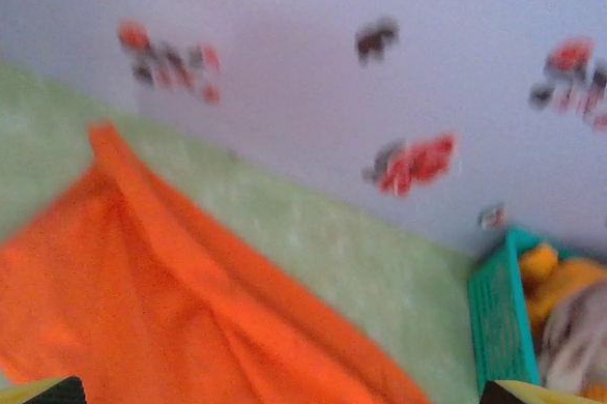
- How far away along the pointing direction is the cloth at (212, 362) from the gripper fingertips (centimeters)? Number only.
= 22.7
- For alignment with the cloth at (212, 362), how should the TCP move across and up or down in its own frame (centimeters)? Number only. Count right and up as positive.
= (-6.8, -22.4)
